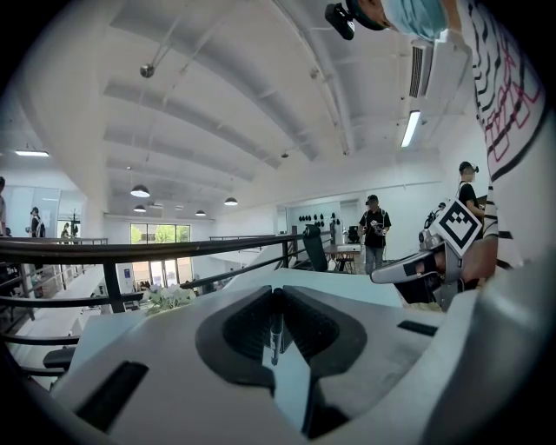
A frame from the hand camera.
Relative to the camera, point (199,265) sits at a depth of 23ft.
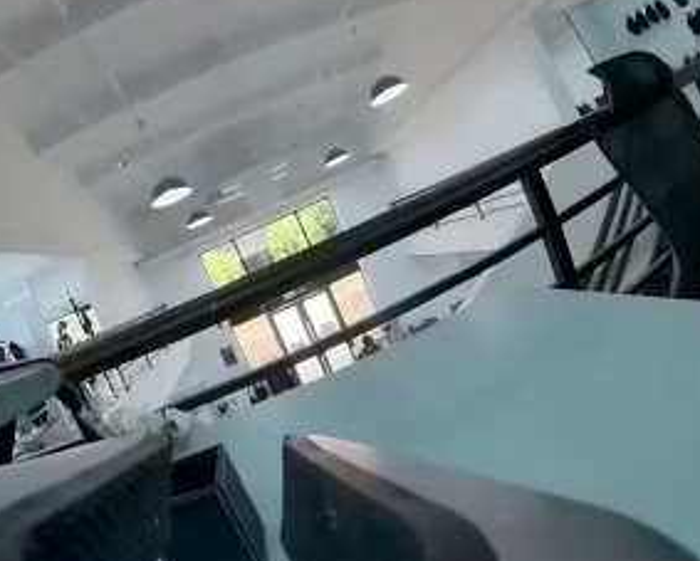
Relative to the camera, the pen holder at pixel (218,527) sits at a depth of 1ft.
